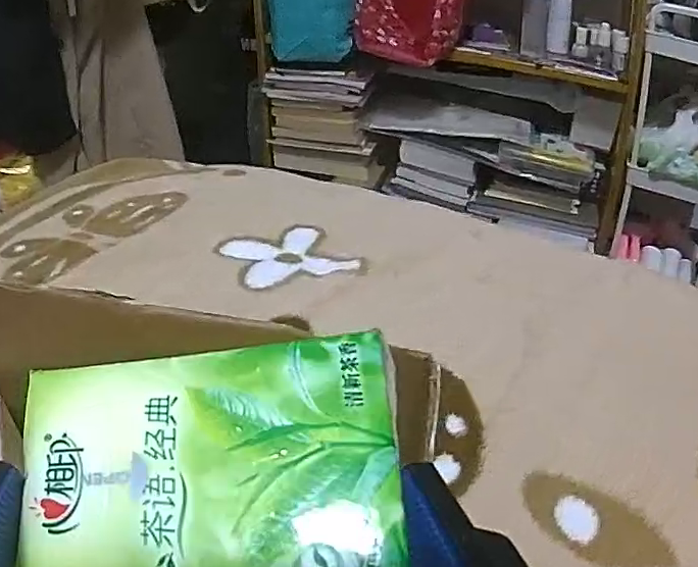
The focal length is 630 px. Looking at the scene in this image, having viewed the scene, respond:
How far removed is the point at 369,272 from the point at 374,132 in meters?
0.762

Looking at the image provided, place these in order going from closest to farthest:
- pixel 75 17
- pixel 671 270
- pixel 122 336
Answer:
pixel 122 336
pixel 75 17
pixel 671 270

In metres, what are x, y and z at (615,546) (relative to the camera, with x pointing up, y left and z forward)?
(-0.123, -0.137, 0.270)

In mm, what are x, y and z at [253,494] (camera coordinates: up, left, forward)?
(-36, 15, 102)

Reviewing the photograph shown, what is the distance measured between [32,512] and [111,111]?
1.156 meters

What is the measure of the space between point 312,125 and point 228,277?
2.531ft

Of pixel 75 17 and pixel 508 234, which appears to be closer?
pixel 508 234

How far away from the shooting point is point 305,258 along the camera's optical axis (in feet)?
1.513

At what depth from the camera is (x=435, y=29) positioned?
3.122ft

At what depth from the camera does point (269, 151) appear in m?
1.214

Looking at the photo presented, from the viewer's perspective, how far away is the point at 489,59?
3.314ft

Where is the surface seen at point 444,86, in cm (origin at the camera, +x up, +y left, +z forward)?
(36.6, -19.0, 113.7)

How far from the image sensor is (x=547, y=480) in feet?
0.994

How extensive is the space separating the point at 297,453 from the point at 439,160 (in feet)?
3.574

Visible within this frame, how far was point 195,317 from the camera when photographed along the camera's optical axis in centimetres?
22.1

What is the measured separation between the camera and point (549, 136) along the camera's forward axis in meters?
1.116

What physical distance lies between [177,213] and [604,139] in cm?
85.3

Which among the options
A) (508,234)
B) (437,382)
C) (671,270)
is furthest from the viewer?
(671,270)

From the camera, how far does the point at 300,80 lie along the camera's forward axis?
3.615 ft

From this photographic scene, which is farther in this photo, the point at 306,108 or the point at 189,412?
the point at 306,108

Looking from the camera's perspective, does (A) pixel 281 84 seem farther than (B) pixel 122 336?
Yes

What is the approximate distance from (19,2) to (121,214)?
26.65 inches

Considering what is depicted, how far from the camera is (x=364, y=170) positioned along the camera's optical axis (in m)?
1.180
